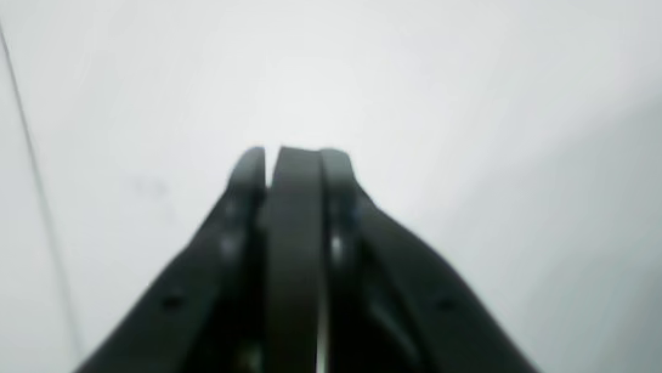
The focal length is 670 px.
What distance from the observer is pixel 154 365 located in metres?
0.070

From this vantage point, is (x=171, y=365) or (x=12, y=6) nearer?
(x=171, y=365)

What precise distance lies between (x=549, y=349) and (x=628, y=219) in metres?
0.040

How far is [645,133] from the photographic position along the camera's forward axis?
0.180 metres

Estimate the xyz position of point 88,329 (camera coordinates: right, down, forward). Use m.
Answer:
(-0.068, 0.040, 0.180)

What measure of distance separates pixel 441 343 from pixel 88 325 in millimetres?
135

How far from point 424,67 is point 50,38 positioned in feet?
0.366

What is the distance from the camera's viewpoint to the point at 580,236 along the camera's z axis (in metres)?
0.176

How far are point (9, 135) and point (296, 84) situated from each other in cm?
8.7

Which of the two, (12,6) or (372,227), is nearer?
(372,227)

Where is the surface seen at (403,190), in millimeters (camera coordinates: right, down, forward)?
(20, 1, 183)

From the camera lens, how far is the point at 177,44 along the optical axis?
0.652 feet

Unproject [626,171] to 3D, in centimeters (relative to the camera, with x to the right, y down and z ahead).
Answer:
(7.7, -0.3, 17.8)

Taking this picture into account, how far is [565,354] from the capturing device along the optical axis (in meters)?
0.169

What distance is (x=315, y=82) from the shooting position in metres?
0.192

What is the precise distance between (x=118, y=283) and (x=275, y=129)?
0.202ft

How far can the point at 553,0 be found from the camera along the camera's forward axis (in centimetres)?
19.0

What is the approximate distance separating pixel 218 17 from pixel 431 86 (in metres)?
0.065

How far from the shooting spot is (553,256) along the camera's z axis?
0.175 meters

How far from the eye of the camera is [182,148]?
0.627 ft

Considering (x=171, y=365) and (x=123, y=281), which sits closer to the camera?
(x=171, y=365)
